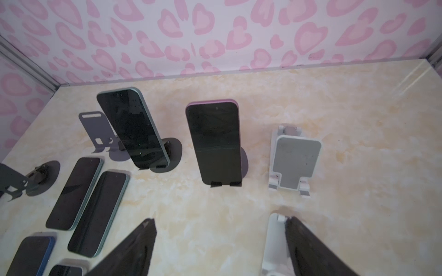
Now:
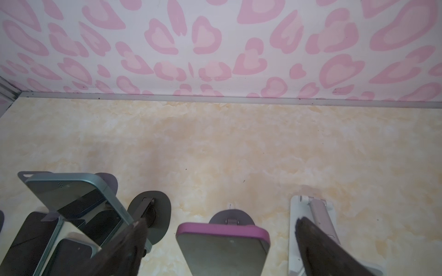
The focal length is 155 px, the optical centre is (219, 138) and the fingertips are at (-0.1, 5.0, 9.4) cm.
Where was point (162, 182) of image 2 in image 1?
[174, 132]
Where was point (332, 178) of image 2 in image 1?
[305, 117]
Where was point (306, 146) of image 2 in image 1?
[285, 97]
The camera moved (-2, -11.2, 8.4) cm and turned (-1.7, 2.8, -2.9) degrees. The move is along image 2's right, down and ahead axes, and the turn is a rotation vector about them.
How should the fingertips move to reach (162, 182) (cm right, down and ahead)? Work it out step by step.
In image 1: (174, 132)
Lens distortion: small
Without the rotation = (174, 132) rotated by (1.7, -2.8, 2.9) degrees = (166, 125)
Shift in y = 125 - 182 = -57 px
Pixels from centre = 125 - 138 = -13 px
Depth = (focal length × move down - pixels from centre × move ahead) / shift = (155 × (-11.2) - (-13) × 8.4) / (-57) = (-1736 - (-109.2)) / (-57) = -1626.8 / (-57) = 28.5 cm
Right of the camera ≈ -10.7 cm
Down from the camera ≈ 7.6 cm
Offset = (right, down, depth) - fingertips = (-10.7, 7.6, 28.5) - (-0.1, 5.0, 9.4) = (-10.6, 2.6, 19.1) cm
Between the fingers? no
